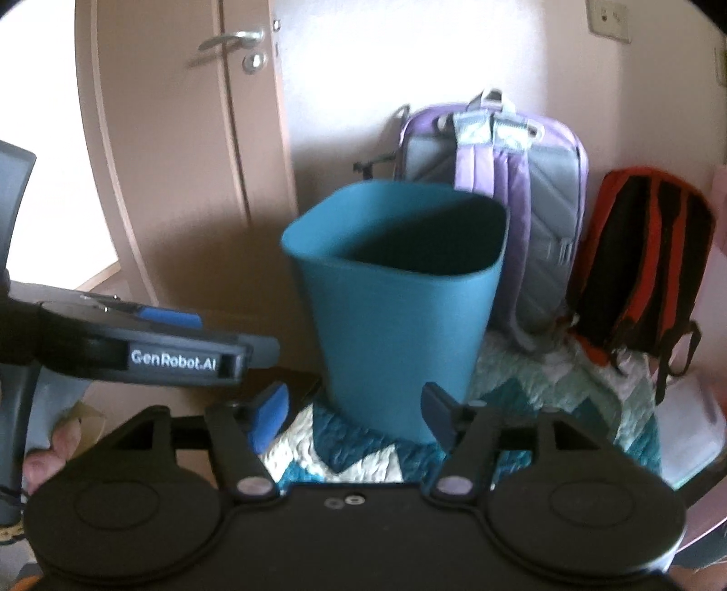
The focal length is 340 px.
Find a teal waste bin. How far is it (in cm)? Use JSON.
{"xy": [400, 328], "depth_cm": 30.1}
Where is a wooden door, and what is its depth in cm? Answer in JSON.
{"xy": [182, 159], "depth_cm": 75.4}
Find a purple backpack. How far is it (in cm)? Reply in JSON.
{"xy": [500, 159], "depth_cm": 41.0}
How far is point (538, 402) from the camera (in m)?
0.485
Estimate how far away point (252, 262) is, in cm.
90.7
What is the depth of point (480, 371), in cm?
55.6
